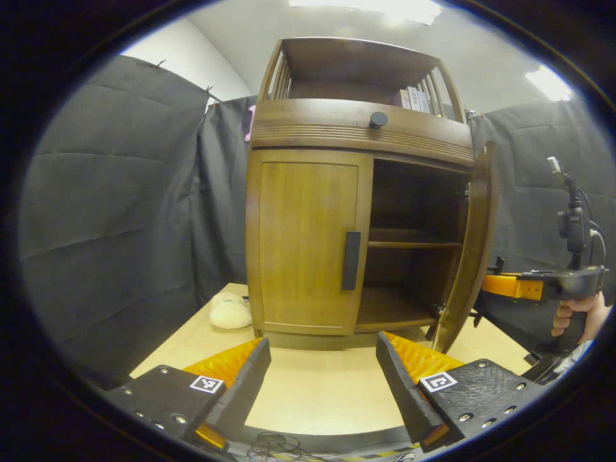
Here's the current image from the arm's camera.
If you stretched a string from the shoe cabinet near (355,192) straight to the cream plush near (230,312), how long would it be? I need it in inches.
22.1
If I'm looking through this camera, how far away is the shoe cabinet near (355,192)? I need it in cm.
45.5
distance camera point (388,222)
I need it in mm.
829
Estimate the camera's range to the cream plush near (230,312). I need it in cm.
59.2
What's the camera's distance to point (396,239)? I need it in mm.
527
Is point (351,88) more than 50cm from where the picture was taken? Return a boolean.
true
